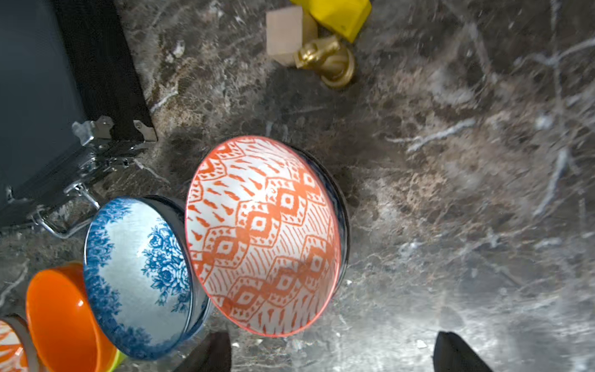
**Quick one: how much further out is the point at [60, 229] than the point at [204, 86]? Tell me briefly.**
Estimated 109 mm.

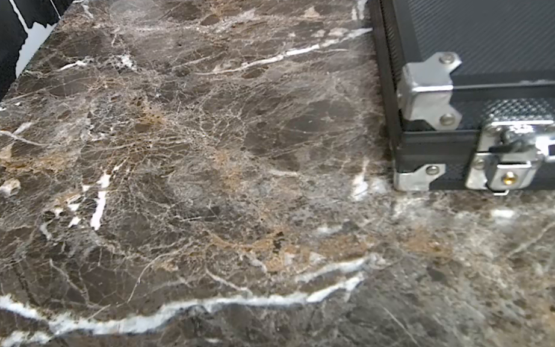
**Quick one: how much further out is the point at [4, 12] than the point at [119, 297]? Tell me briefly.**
Estimated 165 mm.

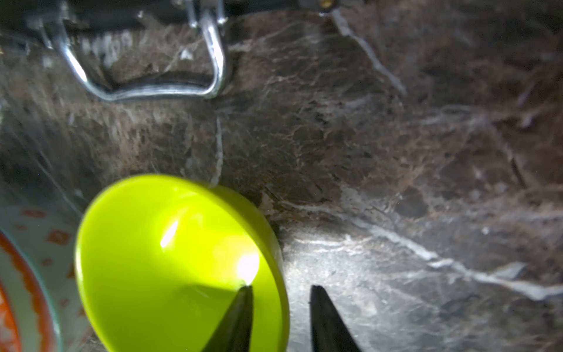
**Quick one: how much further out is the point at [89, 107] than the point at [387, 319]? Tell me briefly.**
Estimated 22 mm.

